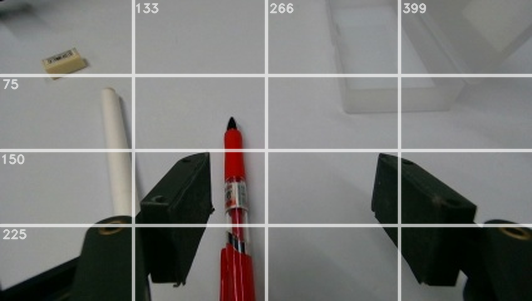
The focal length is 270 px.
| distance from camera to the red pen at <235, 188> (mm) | 144 |
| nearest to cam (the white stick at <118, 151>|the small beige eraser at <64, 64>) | white stick |
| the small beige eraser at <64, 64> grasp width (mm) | 23 |
